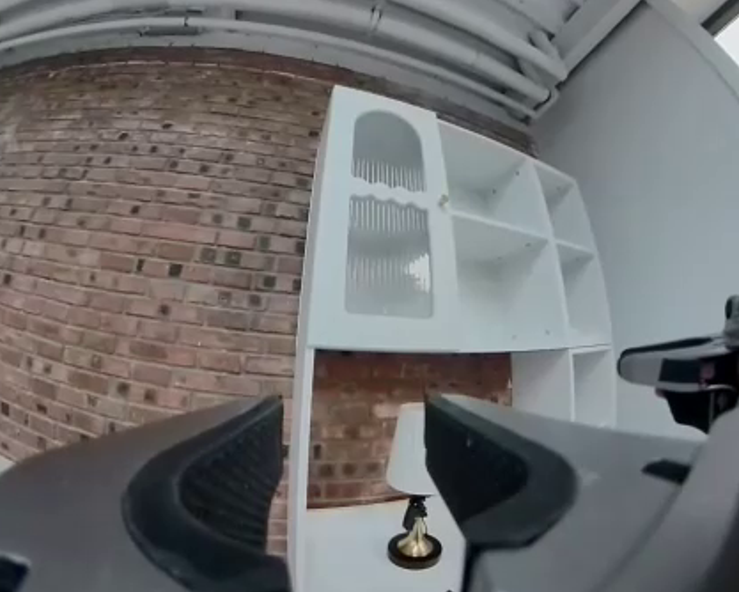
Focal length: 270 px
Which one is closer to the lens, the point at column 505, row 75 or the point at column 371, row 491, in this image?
Should be the point at column 371, row 491.
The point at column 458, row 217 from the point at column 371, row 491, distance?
I'd say 81.1 cm.
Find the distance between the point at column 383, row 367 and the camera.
I'd estimate 80.7 cm.
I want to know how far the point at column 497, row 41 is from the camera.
Depth: 81.7 cm.
